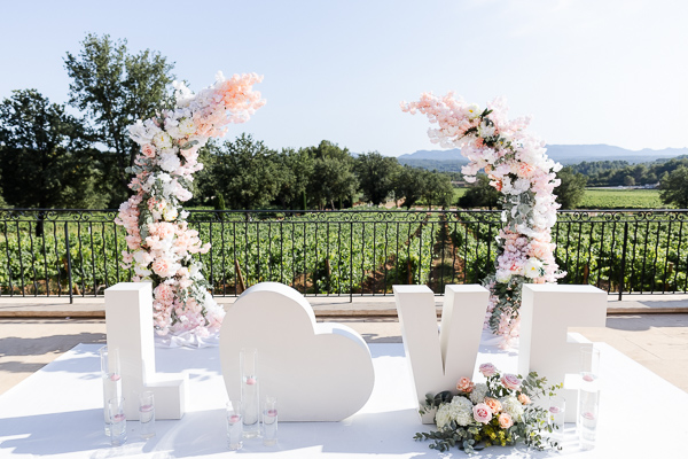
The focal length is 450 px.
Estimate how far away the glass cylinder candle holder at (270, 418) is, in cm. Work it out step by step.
Edges: (269, 396), (269, 446)
Real size ≈ 27.6 cm
Apparent size = 446 − 396 = 50 px
Depth = focal length × real size ÷ apparent size = 450 × 27.6 ÷ 50 = 248.4 cm
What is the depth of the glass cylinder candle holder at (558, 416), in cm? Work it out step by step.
Edges: (557, 395), (557, 440)
Real size ≈ 25.7 cm
Apparent size = 440 − 395 = 45 px
Depth = focal length × real size ÷ apparent size = 450 × 25.7 ÷ 45 = 257.0 cm
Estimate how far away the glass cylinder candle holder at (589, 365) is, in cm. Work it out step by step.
Edges: (592, 343), (590, 383)
Real size ≈ 23.2 cm
Apparent size = √((592 − 590)² + (383 − 343)²) = 40 px
Depth = focal length × real size ÷ apparent size = 450 × 23.2 ÷ 40 = 261.0 cm
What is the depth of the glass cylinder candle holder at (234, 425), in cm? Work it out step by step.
Edges: (233, 401), (235, 450)
Real size ≈ 26.6 cm
Apparent size = √((235 − 233)² + (450 − 401)²) = 49 px
Depth = focal length × real size ÷ apparent size = 450 × 26.6 ÷ 49 = 244.3 cm
